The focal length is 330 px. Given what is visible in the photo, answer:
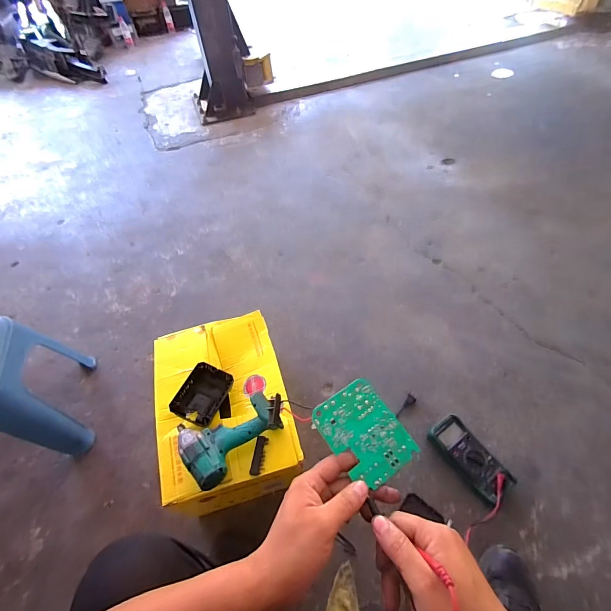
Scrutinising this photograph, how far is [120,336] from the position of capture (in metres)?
1.108

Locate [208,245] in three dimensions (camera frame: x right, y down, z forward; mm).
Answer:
(-398, -245, 1345)

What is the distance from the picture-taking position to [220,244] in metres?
1.342

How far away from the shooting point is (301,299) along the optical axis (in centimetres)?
115.6

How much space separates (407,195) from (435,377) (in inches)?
34.31

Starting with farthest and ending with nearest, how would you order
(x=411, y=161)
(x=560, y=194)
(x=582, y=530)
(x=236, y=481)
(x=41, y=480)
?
1. (x=411, y=161)
2. (x=560, y=194)
3. (x=41, y=480)
4. (x=582, y=530)
5. (x=236, y=481)

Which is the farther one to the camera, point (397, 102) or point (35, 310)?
point (397, 102)

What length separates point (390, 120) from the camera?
1.998 m

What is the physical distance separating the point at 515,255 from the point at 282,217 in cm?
92.4

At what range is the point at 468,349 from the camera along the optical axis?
0.981m

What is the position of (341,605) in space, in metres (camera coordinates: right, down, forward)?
(0.075, 0.618, 0.677)

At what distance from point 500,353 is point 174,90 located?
2.651m

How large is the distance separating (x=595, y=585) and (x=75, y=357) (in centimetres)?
139.8

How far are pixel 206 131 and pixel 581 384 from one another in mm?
2146

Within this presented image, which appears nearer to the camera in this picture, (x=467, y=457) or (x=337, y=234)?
(x=467, y=457)

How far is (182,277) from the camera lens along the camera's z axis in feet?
4.120

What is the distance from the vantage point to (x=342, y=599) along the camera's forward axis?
0.684 m

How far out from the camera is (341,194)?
1.513m

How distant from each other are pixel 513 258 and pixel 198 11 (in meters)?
1.933

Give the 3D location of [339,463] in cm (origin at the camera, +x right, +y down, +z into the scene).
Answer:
(3.6, 16.8, 35.0)

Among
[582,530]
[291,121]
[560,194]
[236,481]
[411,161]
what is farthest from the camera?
[291,121]

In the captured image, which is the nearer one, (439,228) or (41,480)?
(41,480)

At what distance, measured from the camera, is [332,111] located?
6.623 feet
